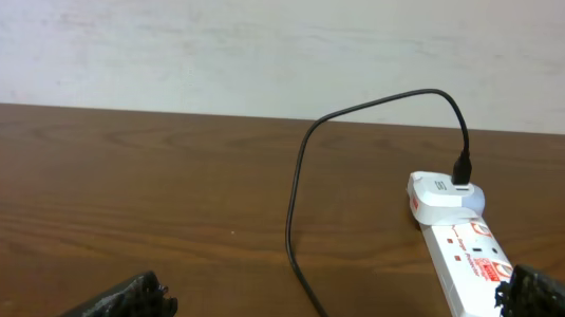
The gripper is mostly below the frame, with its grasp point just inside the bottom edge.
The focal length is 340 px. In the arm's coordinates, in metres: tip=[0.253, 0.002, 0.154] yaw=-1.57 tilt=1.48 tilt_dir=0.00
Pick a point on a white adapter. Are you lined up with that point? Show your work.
White adapter: pixel (472, 265)
Going straight down, the gripper lands: below the image
Gap right in the image ~ 0.128 m
Gap up in the image ~ 0.154 m
Image right, in the arm's axes = (cos(yaw), sin(yaw)) = (cos(-1.57), sin(-1.57)) = (0.001, -1.000)
Image up, in the arm's axes = (-sin(yaw), cos(yaw)) = (1.000, 0.001)
Move = gap right * image right + gap up * image up = 0.128 * (0.001, -1.000) + 0.154 * (1.000, 0.001) = (0.154, -0.128) m
Goal = tip + move = (0.253, 0.002) + (0.154, -0.128) = (0.407, -0.126) m
Length of the move = sqrt(0.154**2 + (-0.128)**2) = 0.200 m
Lined up (within 0.02 m)? 0.200 >= 0.02, so no
